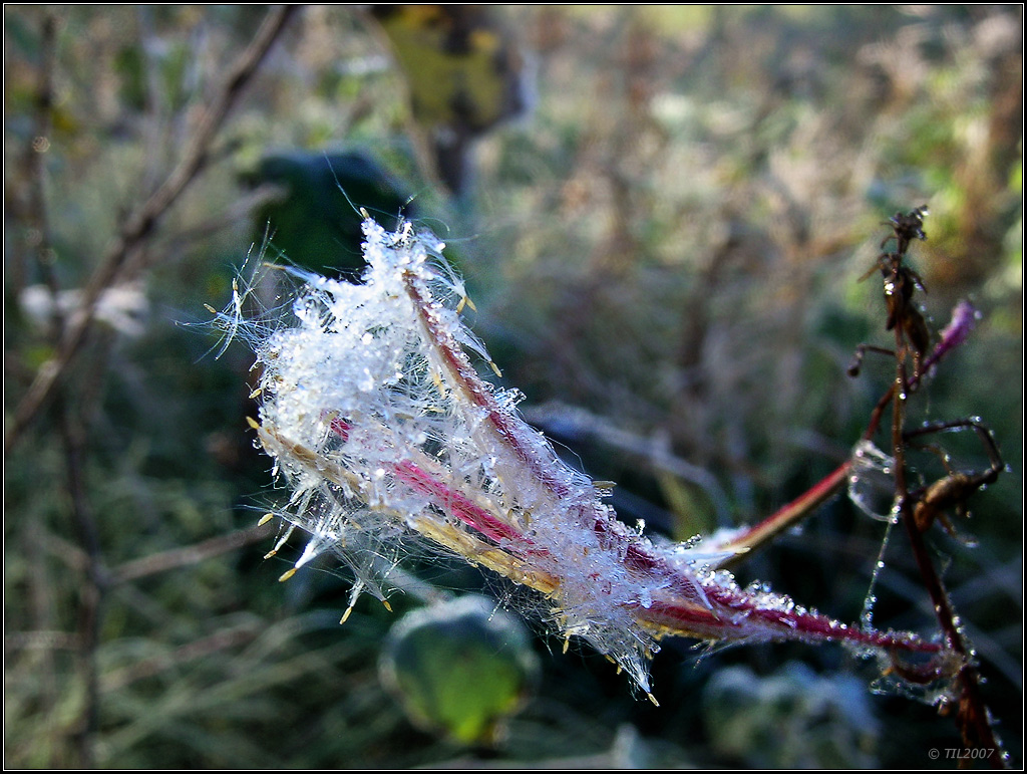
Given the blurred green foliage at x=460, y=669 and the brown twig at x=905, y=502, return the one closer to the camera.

brown twig

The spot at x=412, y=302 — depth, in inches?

2.5

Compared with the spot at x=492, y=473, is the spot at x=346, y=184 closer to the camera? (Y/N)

N

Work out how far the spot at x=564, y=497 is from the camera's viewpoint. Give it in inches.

2.6

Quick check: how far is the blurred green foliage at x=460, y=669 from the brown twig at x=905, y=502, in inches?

3.6

